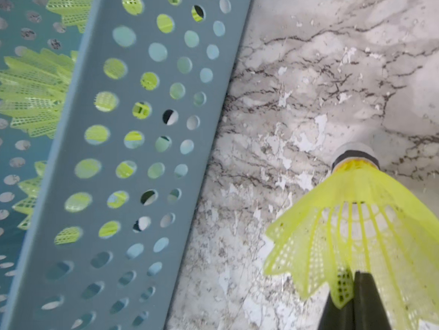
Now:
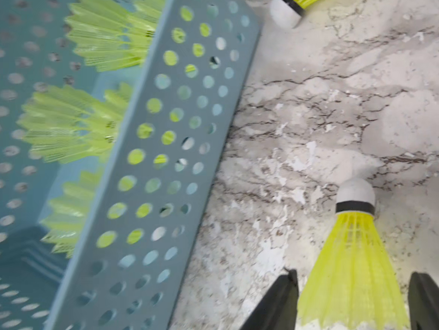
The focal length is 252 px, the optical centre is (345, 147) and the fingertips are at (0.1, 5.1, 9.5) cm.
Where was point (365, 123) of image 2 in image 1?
[390, 91]
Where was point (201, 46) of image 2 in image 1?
out of view
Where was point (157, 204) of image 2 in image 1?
[135, 191]
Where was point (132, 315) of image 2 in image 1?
[118, 315]
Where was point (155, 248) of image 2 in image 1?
[139, 241]
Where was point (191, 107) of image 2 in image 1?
[171, 72]
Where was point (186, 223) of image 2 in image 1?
[177, 211]
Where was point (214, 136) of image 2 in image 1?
[205, 108]
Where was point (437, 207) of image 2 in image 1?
out of view
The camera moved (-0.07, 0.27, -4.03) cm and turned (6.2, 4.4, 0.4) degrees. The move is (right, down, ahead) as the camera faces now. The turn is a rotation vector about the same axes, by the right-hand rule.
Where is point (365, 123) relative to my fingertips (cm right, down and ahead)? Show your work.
Same point in image 1: (390, 91)
Lens distortion: small
Corrected for the turn = (390, 91) rotated by (-6.2, -4.4, -0.4) degrees = (369, 119)
Parallax in x = 369 - 365 = 4 px, too small to triangulate
Depth by eye ~ 19.0 cm
Right of the camera = (x - centre x) * depth / focal length = (365 - 345) * 19.0 / 252 = 1.5 cm
Down from the camera = (y - centre y) * depth / focal length = (123 - 147) * 19.0 / 252 = -1.8 cm
Offset = (right, down, depth) - fingertips = (1.5, -1.8, 19.0) - (0.1, 5.1, 9.5) = (1.4, -6.9, 9.5) cm
Is that point where the fingertips would close? no
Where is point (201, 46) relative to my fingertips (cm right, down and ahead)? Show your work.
Same point in image 1: out of view, so can't triangulate
Depth by eye ~ 17.3 cm
Right of the camera ~ -9.9 cm
Down from the camera ~ -6.5 cm
Offset = (right, down, depth) - fingertips = (-9.9, -6.5, 17.3) - (0.1, 5.1, 9.5) = (-10.0, -11.6, 7.8) cm
Is that point where the fingertips would close? no
